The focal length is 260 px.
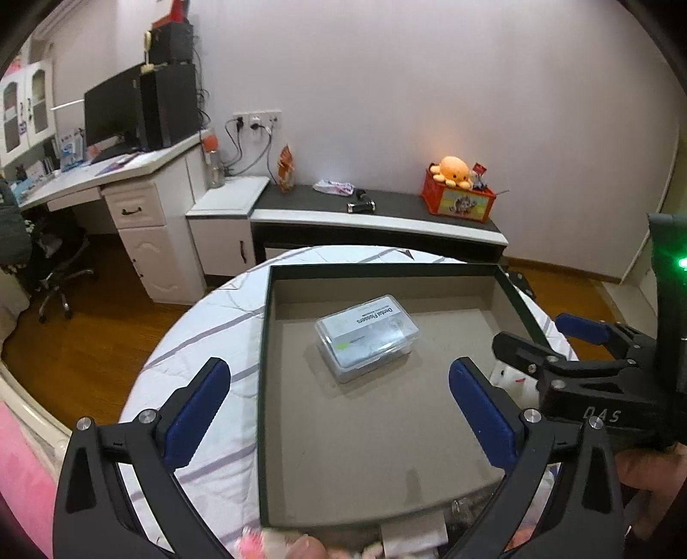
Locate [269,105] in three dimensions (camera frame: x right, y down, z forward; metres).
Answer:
(-0.316, -0.830, 1.008)

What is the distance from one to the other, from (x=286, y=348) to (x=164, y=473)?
216 millimetres

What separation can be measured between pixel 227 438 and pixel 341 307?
0.184 metres

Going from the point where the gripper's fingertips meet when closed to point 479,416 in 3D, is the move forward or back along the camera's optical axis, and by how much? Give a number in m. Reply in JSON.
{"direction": "back", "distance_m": 0.055}

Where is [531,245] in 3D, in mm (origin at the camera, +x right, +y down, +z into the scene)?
(1372, -267, 1484)

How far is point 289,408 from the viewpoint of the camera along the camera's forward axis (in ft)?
0.690

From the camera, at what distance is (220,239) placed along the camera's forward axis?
1.078 m

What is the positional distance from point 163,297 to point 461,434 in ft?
4.472

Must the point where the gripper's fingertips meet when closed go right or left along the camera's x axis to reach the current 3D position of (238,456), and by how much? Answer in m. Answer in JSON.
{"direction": "left", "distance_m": 0.081}

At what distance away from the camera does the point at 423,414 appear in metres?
0.211

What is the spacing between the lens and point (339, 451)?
0.609 ft

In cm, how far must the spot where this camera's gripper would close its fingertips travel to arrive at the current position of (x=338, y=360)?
9.9

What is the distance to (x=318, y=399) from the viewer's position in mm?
220

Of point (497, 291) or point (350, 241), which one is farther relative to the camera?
point (350, 241)

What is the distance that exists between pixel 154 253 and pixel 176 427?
1153mm

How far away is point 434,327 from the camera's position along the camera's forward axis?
0.287 metres

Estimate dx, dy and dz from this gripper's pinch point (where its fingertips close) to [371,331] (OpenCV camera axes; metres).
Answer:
(0.032, 0.010, 0.113)

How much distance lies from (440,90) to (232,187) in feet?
3.632

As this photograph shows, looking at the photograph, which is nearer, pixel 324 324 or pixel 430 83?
pixel 324 324

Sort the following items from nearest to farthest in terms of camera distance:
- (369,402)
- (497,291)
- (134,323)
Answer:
(369,402)
(497,291)
(134,323)

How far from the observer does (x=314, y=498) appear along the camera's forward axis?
0.154 m

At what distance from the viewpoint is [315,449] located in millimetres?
185

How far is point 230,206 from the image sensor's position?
1.031 meters

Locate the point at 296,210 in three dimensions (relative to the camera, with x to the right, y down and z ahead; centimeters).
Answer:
(-17.1, -30.6, 107.9)

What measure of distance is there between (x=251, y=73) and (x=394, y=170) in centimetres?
85.9

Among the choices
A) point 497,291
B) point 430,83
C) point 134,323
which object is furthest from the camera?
point 134,323

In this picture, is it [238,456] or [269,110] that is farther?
[269,110]
